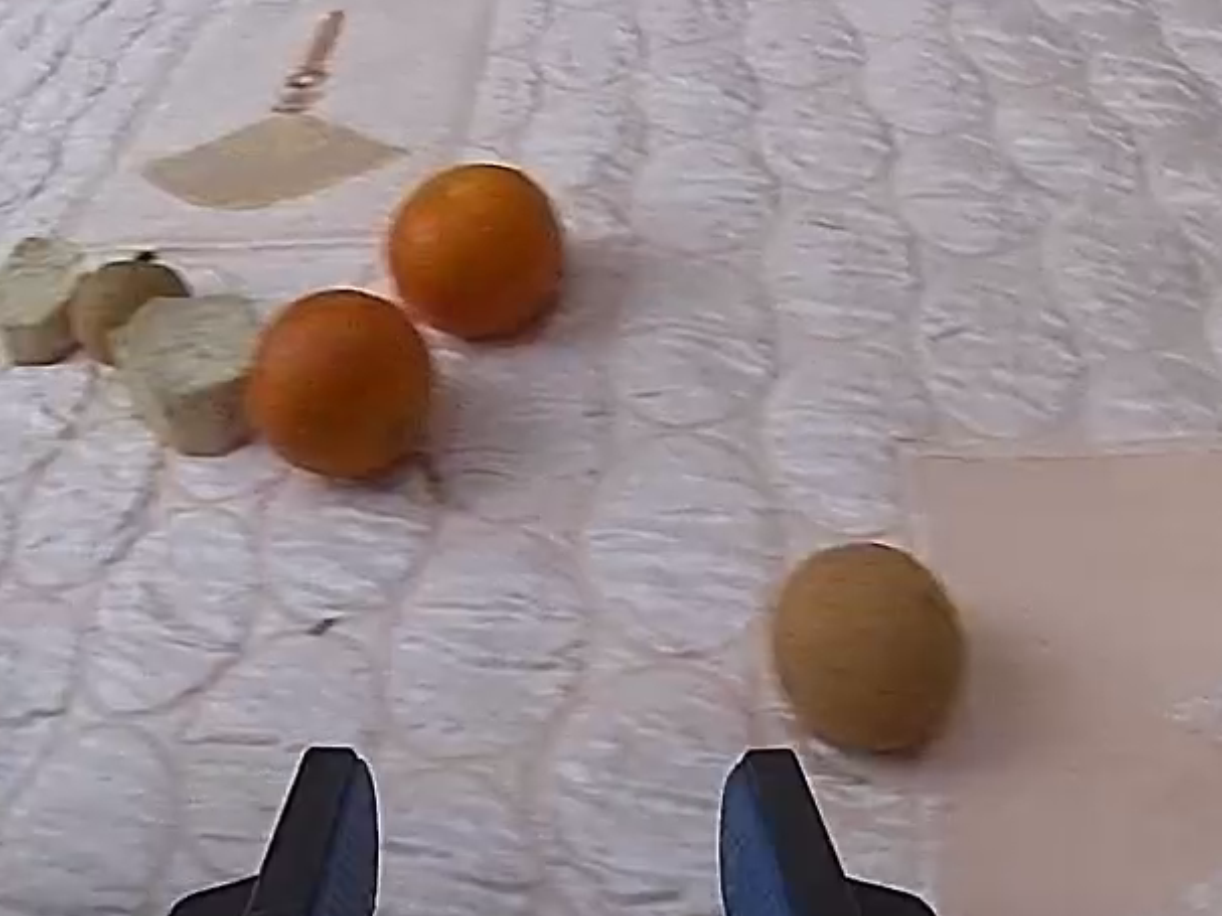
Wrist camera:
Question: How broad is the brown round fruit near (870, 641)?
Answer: 2.5cm

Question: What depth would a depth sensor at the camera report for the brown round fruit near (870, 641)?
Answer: 15.3cm

